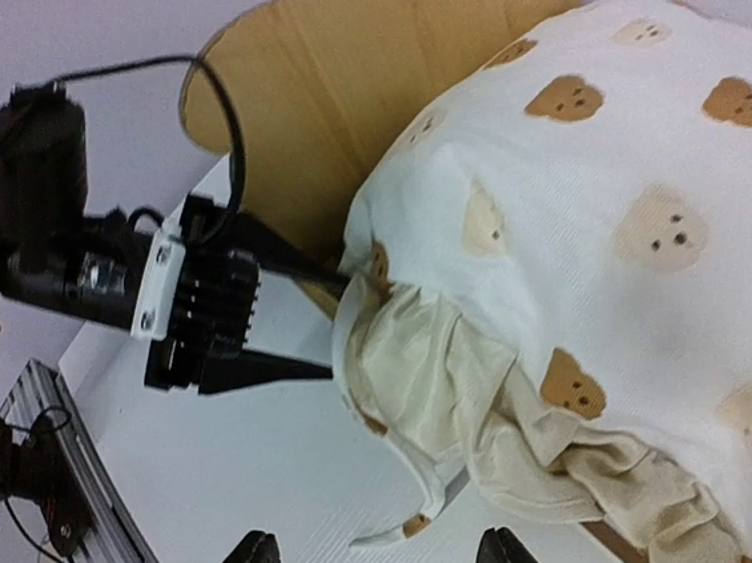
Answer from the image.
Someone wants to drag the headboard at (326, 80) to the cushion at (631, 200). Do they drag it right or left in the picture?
Right
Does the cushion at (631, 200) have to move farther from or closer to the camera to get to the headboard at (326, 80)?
Farther
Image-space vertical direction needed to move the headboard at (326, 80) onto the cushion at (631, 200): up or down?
Down
